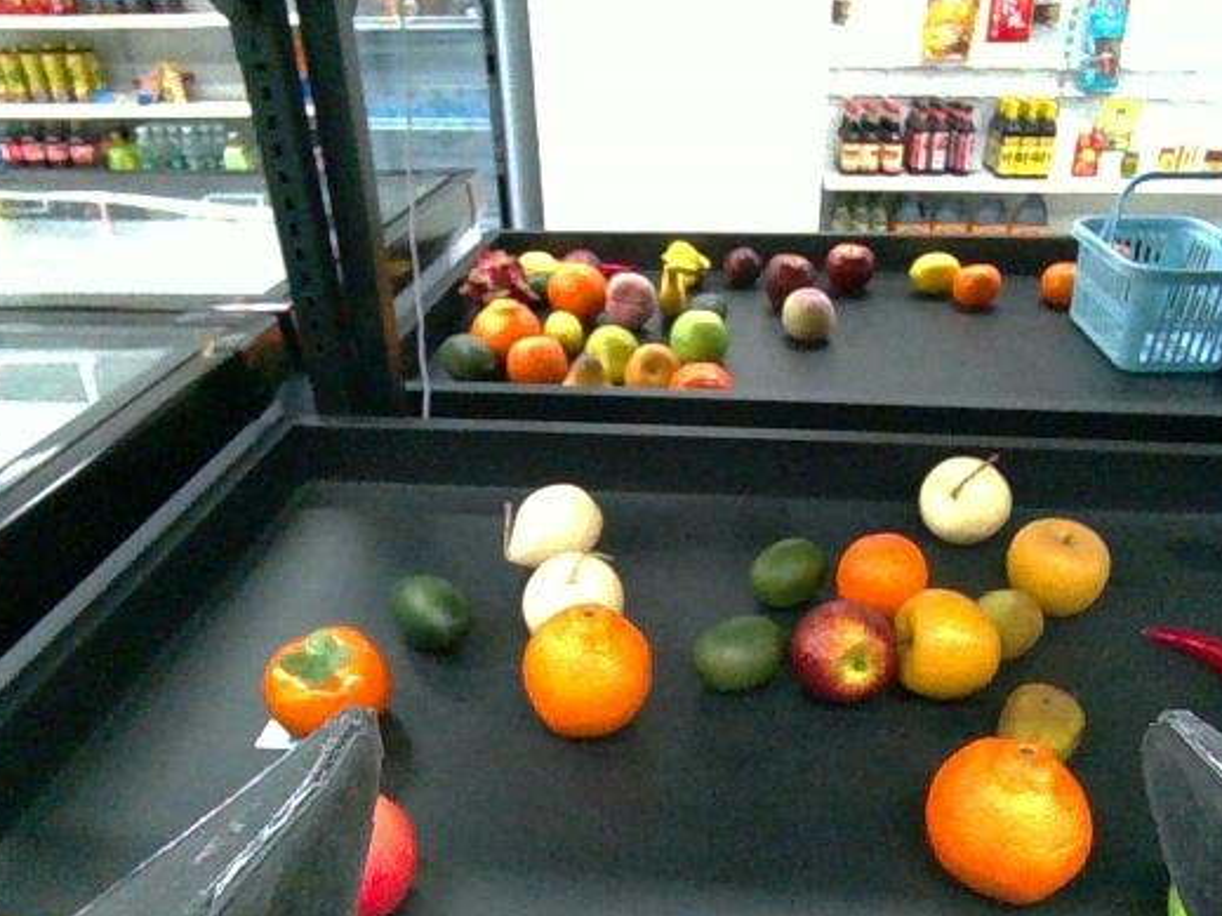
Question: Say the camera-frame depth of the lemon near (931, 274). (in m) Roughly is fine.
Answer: The distance from the camera to the lemon near (931, 274) is 1.59 m.

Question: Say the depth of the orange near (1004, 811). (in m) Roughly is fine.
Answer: The distance from the camera to the orange near (1004, 811) is 0.55 m.

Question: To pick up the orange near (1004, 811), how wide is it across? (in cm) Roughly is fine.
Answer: Measured across, the orange near (1004, 811) comes to 10 cm.

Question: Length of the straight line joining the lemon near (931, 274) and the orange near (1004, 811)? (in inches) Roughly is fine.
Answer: The distance of the lemon near (931, 274) from the orange near (1004, 811) is about 48 in.

